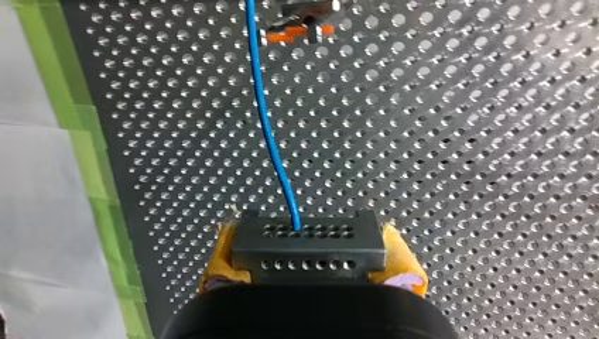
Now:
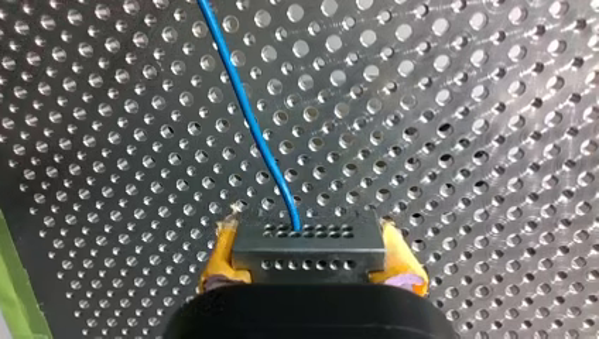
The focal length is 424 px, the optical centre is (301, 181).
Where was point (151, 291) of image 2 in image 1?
hidden
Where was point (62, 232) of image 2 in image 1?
[162, 219]
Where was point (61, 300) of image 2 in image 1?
[154, 264]
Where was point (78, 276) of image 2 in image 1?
[169, 249]
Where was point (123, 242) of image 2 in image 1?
[205, 230]
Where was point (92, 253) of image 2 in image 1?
[182, 235]
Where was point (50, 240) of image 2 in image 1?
[152, 224]
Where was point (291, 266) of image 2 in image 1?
moved
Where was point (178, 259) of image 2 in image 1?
hidden
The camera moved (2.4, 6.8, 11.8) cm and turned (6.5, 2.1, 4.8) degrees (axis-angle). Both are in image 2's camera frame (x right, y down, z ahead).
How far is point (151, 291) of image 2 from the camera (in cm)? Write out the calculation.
In image 1: hidden, so can't triangulate
Depth ≈ 35.1 cm
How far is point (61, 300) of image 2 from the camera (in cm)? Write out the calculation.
In image 1: (154, 264)
Lens distortion: small
With the camera's turn undone = (154, 264) rotated by (-6.5, -2.1, -4.8) degrees = (141, 330)
Shift in x = 141 − 61 = 80 px
Pixels from centre = 141 − 301 = -160 px
Depth = (focal length × move right − pixels from centre × move ahead) ÷ shift = (424 × 2.4 − (-160) × 11.8) ÷ 80 = (1017.6 − (-1888)) ÷ 80 = 2905.6 ÷ 80 = 36.3 cm
